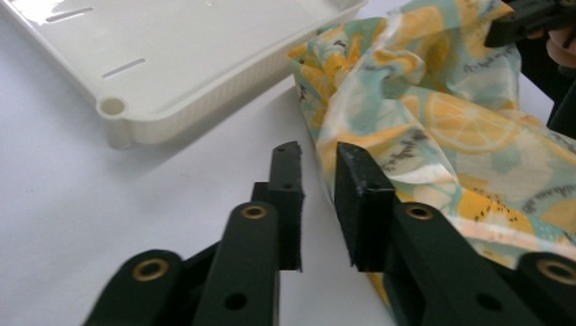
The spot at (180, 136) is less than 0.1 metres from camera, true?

no

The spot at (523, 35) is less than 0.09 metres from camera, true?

no

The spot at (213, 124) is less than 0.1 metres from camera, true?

no

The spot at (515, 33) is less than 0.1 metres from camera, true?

no

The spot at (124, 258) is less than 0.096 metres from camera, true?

no

